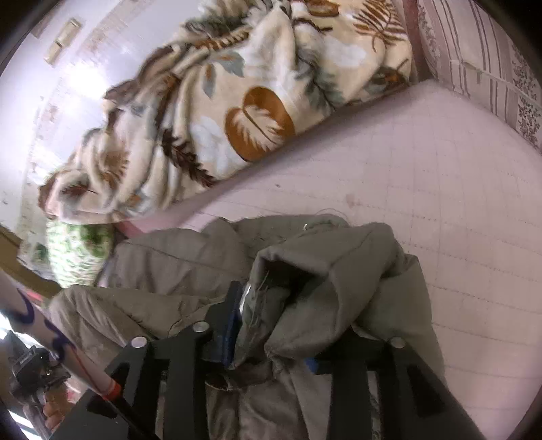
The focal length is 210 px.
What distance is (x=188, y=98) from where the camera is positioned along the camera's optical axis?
290 millimetres

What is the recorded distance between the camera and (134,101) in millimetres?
313

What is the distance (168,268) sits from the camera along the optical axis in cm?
18.5

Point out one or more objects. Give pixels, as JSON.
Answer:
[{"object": "striped cushion", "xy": [480, 61]}, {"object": "jacket", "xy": [322, 270]}]

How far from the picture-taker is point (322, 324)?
6.7 centimetres

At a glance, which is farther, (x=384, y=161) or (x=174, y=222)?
(x=174, y=222)

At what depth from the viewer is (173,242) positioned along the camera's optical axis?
205 mm

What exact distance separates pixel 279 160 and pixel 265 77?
5.92 inches

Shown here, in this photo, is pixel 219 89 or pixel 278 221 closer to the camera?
pixel 278 221

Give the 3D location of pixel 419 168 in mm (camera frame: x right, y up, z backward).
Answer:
(196, 83, -206)

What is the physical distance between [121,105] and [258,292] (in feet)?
1.879

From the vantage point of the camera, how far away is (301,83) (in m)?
0.237

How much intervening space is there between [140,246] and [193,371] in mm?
223

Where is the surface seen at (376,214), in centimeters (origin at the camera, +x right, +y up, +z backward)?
(12.5, 2.1, -21.5)

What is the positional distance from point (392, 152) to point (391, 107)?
13.0 centimetres

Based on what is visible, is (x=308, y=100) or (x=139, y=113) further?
(x=139, y=113)

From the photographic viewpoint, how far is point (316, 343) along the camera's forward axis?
0.212 feet

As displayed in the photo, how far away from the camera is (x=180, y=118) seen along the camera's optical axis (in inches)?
11.88
